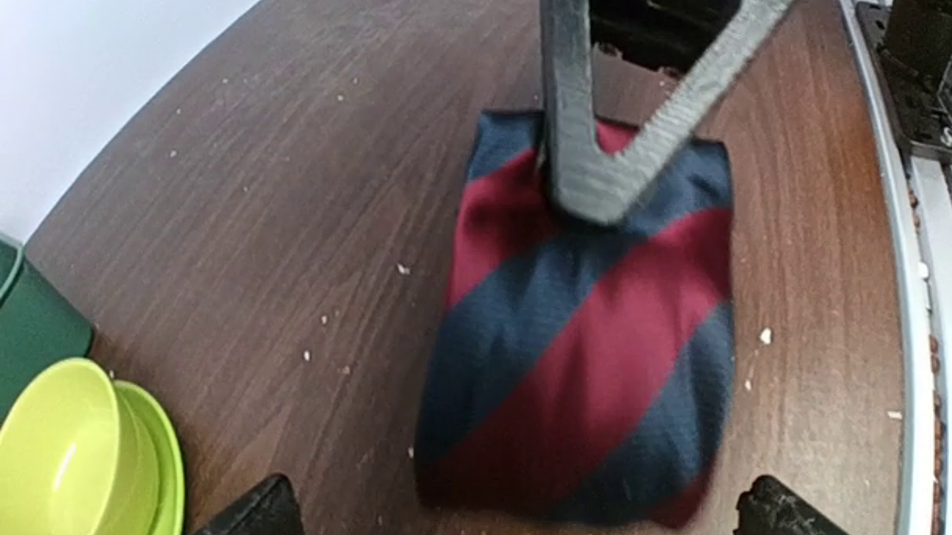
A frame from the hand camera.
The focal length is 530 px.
From the camera's view, is the lime bowl at 79,459 positioned to the right of the gripper? True or false? false
which way from the gripper is the lime plate at 168,521 in the image, left or right? left
Gripper should back off from the lime plate at 168,521. Down or up in the image? up
Avoiding the lime bowl at 79,459: gripper up or down in frame? up
